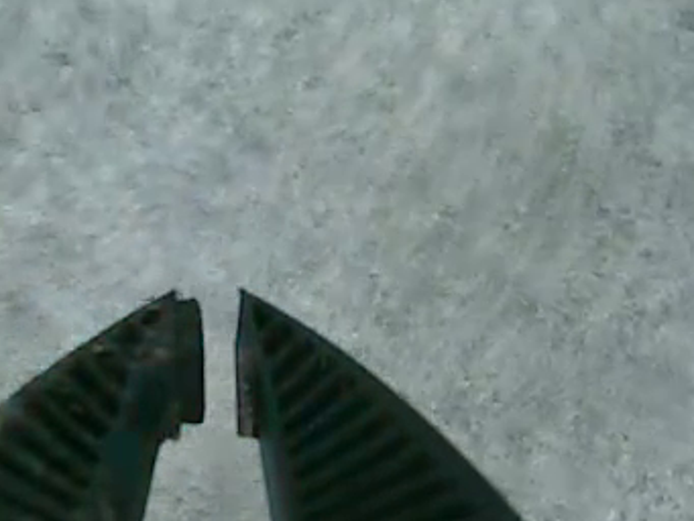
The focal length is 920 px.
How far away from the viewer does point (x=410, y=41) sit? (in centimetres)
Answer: 23.8 cm.
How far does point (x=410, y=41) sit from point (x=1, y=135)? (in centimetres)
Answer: 10.5 cm.
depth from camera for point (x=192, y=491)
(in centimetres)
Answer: 24.0 cm.
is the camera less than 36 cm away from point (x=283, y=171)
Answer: Yes.
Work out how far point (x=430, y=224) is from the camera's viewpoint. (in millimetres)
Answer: 250 mm.
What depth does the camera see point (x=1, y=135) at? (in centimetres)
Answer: 20.6 cm.
